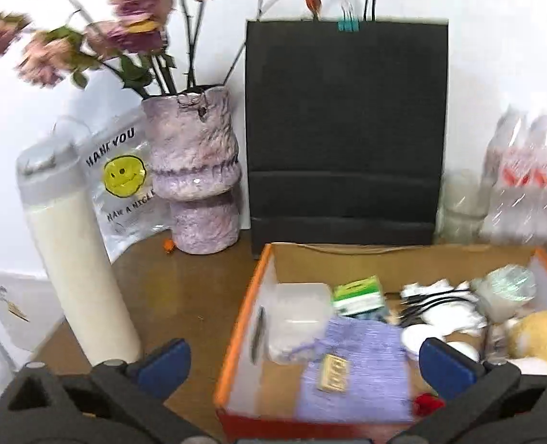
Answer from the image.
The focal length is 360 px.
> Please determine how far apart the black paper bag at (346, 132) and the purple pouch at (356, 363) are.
267 mm
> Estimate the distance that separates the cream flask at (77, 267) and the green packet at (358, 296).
261 mm
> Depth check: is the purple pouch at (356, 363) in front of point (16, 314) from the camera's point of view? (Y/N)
Y
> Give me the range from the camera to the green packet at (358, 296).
338 mm
